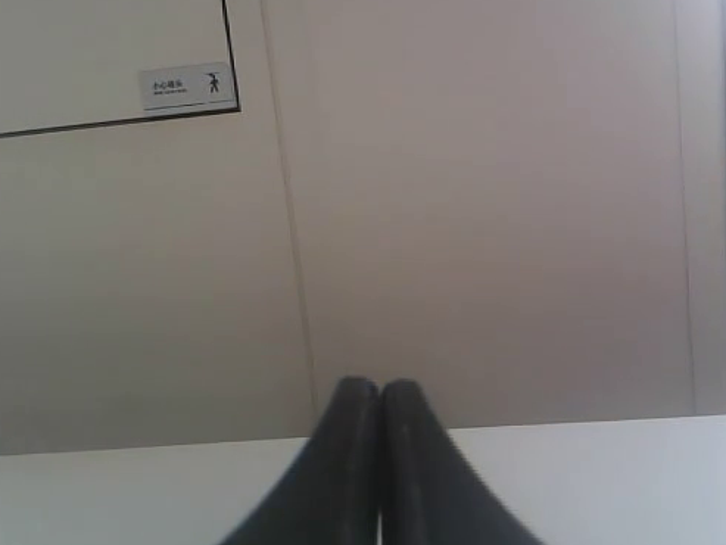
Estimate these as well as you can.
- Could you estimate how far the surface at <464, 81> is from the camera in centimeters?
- 79.8cm
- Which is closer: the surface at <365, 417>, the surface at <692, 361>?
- The surface at <365, 417>
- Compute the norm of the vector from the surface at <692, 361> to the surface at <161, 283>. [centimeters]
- 63.6cm
